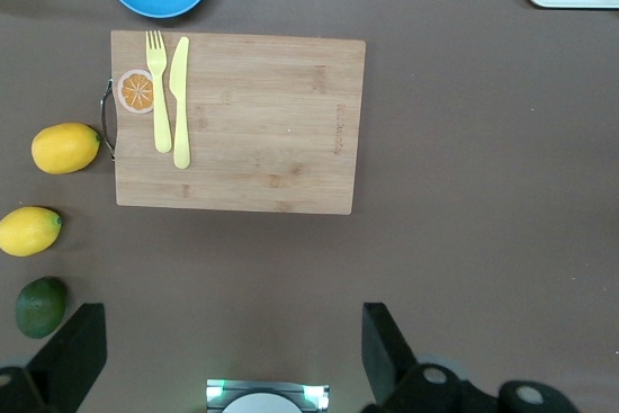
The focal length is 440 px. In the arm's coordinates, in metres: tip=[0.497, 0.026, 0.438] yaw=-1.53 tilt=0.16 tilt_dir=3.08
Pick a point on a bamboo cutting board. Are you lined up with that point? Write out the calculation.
Bamboo cutting board: at (275, 100)
Spot straight below the gripper: (259, 115)
Offset right in the image ≈ 0.021 m
Offset up in the image ≈ 0.019 m
Image right, in the arm's axes = (cos(yaw), sin(yaw)) = (cos(-1.53), sin(-1.53)) = (0.041, -0.999)
Image up, in the arm's axes = (-sin(yaw), cos(yaw)) = (0.999, 0.041)
Move = offset right * image right + offset up * image up = 0.021 * (0.041, -0.999) + 0.019 * (0.999, 0.041) = (0.020, -0.020) m
Goal = tip + move = (0.497, 0.026) + (0.020, -0.020) = (0.517, 0.006) m
Length of the move = sqrt(0.020^2 + (-0.020)^2) = 0.028 m
Lined up (within 0.02 m)? 0.028 >= 0.02, so no
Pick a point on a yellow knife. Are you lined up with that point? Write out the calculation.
Yellow knife: at (177, 78)
Spot straight below the gripper: (259, 115)
Offset right in the image ≈ -0.107 m
Offset up in the image ≈ 0.051 m
Image right, in the arm's axes = (cos(yaw), sin(yaw)) = (cos(-1.53), sin(-1.53)) = (0.041, -0.999)
Image up, in the arm's axes = (-sin(yaw), cos(yaw)) = (0.999, 0.041)
Move = offset right * image right + offset up * image up = -0.107 * (0.041, -0.999) + 0.051 * (0.999, 0.041) = (0.047, 0.109) m
Goal = tip + move = (0.497, 0.026) + (0.047, 0.109) = (0.544, 0.135) m
Length of the move = sqrt(0.047^2 + 0.109^2) = 0.119 m
Lined up (within 0.02 m)? 0.119 >= 0.02, so no
